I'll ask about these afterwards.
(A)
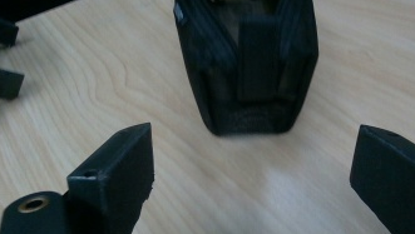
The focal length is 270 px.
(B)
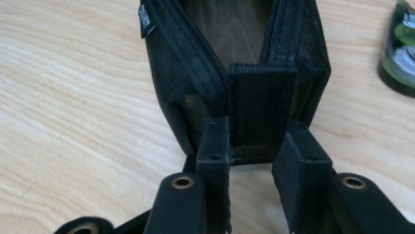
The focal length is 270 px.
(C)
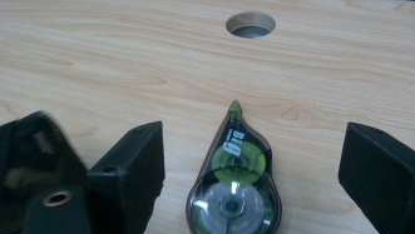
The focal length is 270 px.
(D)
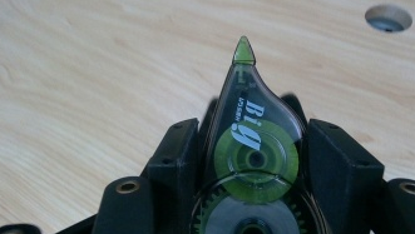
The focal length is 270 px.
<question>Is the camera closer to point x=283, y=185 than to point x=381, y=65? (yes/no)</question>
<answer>Yes.</answer>
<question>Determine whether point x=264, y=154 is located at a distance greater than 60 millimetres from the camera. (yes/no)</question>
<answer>Yes.</answer>
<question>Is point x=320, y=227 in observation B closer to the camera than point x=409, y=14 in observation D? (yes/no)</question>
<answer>Yes.</answer>
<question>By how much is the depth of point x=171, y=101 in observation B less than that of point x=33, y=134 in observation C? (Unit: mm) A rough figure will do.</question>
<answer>20 millimetres.</answer>
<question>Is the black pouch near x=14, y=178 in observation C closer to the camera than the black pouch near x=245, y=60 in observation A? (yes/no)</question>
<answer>Yes.</answer>
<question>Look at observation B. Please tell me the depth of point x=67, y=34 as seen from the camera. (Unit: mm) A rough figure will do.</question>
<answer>~248 millimetres.</answer>
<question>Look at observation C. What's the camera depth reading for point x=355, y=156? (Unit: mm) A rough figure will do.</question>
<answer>~90 millimetres.</answer>
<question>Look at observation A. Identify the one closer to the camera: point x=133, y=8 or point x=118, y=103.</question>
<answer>Point x=118, y=103.</answer>
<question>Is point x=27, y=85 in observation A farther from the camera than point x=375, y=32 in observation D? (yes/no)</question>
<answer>No.</answer>
